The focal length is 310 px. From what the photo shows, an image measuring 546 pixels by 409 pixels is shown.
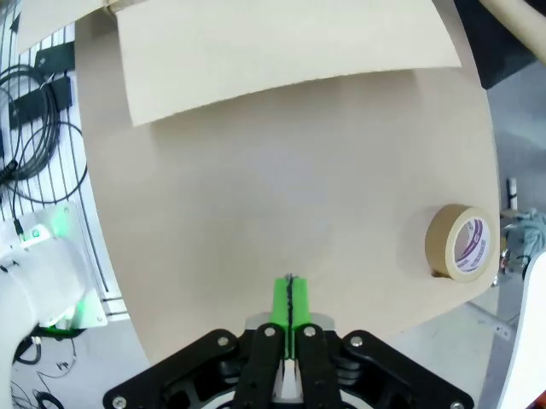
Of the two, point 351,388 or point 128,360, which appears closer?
point 351,388

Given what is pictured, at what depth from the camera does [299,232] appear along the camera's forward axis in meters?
0.374

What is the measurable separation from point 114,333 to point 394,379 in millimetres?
1542

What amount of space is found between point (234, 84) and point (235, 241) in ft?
0.628

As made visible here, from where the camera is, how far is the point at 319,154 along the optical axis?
14.42 inches

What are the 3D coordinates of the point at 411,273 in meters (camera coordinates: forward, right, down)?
(0.406, 0.202, 0.090)

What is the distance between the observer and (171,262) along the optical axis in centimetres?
35.7

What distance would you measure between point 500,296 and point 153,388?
218.8 centimetres

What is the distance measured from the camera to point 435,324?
4.943 feet

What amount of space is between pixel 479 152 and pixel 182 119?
44.0 centimetres

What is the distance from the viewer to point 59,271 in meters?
0.400

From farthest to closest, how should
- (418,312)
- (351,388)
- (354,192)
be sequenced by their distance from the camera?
(418,312) → (354,192) → (351,388)

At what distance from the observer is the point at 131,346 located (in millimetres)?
1287

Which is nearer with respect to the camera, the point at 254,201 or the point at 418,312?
the point at 254,201

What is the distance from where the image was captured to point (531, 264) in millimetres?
485

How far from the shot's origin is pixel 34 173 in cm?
43.7

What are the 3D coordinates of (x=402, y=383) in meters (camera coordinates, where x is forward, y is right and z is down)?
(0.079, 0.041, 0.055)

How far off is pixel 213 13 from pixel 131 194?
226mm

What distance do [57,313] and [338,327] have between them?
442 millimetres

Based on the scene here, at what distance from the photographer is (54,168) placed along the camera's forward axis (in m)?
0.449

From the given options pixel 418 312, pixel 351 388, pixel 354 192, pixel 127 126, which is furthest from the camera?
pixel 418 312

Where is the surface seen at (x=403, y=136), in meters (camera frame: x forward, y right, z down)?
(0.380, 0.178, -0.102)

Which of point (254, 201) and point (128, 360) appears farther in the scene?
point (128, 360)
